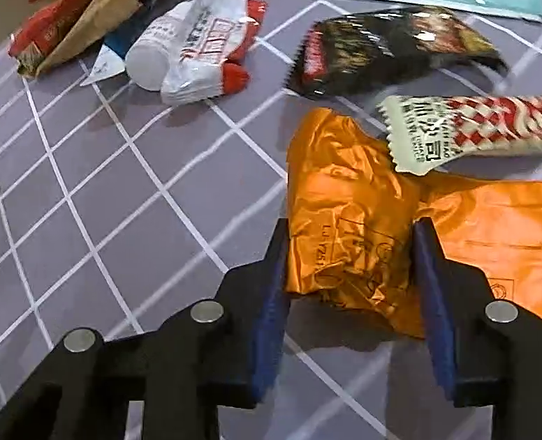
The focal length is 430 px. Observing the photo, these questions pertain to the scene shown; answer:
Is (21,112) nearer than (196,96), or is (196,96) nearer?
(196,96)

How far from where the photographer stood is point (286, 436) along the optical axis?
119 millimetres

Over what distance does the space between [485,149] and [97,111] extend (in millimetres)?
176

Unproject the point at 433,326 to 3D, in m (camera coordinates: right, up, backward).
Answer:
(0.033, -0.024, -0.087)

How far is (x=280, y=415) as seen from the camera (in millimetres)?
123

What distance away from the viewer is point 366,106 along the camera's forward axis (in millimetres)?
160

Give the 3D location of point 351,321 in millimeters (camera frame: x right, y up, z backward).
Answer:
(23, -32, -129)

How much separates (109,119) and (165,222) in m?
0.069

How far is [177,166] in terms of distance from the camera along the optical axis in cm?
17.1

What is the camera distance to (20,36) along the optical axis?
0.202 metres

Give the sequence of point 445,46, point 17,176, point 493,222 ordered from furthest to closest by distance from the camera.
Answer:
1. point 17,176
2. point 445,46
3. point 493,222

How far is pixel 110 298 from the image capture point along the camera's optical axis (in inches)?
6.07

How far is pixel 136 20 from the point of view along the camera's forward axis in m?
0.191

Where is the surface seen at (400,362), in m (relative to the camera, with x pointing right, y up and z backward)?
(0.036, -0.044, -0.120)

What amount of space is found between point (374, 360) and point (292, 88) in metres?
0.102

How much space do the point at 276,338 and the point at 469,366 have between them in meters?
0.042

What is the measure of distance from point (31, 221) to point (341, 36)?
0.532 ft

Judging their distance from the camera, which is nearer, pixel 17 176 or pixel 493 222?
pixel 493 222

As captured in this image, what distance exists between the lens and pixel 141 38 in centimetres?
17.6

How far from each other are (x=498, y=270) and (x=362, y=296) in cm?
4.3

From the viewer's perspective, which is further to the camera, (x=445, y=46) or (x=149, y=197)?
(x=149, y=197)

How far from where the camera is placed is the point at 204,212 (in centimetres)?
15.9

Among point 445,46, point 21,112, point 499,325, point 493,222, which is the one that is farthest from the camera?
point 21,112
